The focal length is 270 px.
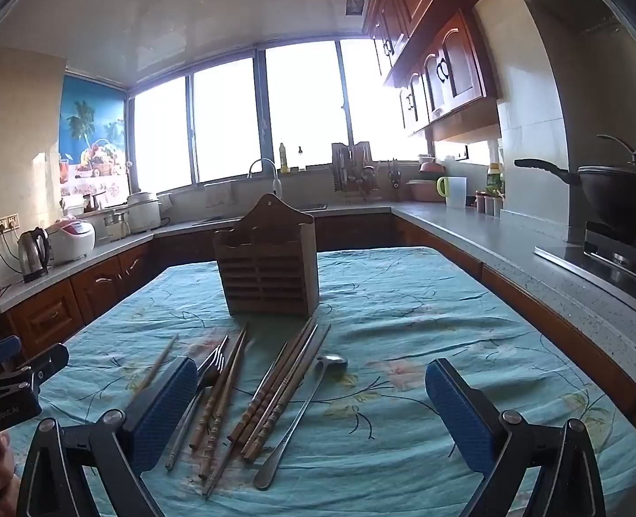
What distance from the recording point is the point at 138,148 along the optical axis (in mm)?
2060

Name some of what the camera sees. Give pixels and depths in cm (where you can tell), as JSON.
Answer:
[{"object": "black wok", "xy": [616, 187]}, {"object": "brown wooden utensil holder", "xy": [269, 262], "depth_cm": 39.1}, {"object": "metal spoon", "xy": [304, 410], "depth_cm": 22.0}, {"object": "teal flowered tablecloth", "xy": [415, 330], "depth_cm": 33.3}, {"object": "fork", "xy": [212, 366], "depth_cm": 28.7}, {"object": "lone wooden chopstick", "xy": [157, 366], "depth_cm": 28.8}]

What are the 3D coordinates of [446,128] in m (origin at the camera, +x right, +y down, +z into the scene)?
(0.761, -0.784, 1.367)

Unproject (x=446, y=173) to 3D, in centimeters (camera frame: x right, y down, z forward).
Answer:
(89.2, -59.9, 169.8)

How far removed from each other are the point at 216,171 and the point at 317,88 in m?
1.08

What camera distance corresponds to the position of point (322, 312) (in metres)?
0.41

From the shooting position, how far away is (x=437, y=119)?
120.2 centimetres

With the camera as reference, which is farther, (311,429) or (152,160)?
(152,160)

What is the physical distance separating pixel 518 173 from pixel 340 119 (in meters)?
1.58

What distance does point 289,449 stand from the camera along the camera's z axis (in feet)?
0.58

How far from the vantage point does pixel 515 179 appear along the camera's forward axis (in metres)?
0.73

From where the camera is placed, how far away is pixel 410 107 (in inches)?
61.23

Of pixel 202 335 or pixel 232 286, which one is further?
pixel 232 286

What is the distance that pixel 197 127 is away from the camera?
2.03m

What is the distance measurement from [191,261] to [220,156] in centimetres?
104.1

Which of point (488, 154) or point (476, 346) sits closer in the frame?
point (476, 346)

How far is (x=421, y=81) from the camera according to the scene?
125.3 cm

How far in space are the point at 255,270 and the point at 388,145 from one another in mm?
1952
